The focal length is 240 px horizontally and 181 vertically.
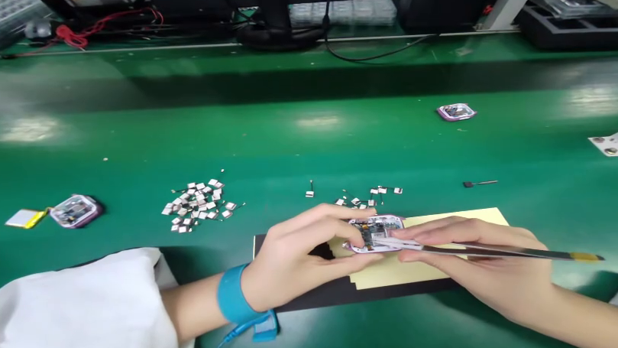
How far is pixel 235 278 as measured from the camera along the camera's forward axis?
19.8cm

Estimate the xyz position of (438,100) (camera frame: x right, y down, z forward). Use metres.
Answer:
(0.235, -0.175, 0.394)

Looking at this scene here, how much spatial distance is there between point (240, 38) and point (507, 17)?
577 millimetres

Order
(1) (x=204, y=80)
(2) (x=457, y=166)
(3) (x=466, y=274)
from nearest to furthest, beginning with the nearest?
(3) (x=466, y=274), (2) (x=457, y=166), (1) (x=204, y=80)

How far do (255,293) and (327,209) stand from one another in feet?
0.301

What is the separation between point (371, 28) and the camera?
512 millimetres

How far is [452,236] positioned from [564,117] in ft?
1.258

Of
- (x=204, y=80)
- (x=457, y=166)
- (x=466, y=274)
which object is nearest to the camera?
(x=466, y=274)

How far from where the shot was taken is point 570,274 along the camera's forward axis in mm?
211

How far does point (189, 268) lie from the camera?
0.257 metres

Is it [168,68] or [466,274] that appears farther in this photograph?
[168,68]

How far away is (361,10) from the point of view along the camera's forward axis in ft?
1.565

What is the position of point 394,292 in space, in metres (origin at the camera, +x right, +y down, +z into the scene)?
(0.079, 0.142, 0.220)

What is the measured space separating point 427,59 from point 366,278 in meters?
0.503

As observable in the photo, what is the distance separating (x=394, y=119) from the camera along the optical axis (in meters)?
0.351

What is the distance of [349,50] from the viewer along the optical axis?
1.731ft

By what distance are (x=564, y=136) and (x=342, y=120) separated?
0.313 metres

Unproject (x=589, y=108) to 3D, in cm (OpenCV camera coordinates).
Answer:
(44.4, -13.6, 32.3)

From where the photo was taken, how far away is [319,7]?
48.8cm

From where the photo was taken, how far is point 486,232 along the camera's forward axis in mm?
137

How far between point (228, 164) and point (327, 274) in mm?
213

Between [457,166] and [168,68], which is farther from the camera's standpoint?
[168,68]
